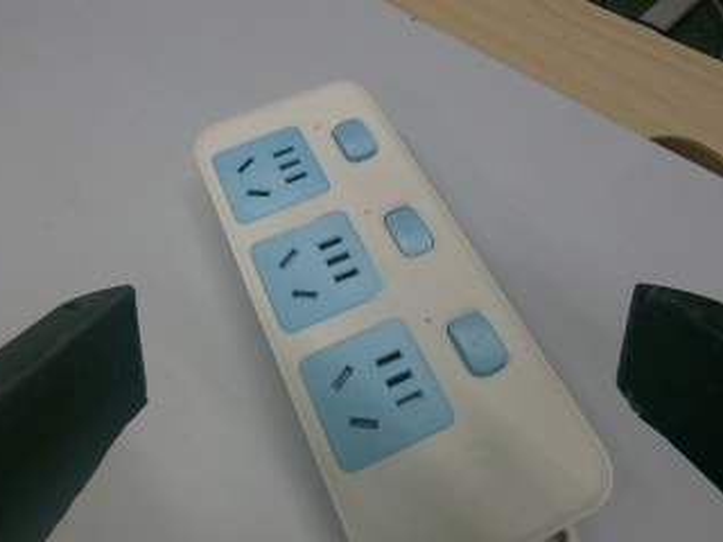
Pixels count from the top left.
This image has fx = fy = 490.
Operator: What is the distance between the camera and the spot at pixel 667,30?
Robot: About 124.2 centimetres from the camera.
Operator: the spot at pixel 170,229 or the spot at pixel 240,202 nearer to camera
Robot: The spot at pixel 240,202 is the nearer one.
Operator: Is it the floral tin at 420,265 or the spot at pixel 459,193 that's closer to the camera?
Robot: I can't see the floral tin here.
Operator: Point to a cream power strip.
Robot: 389,306
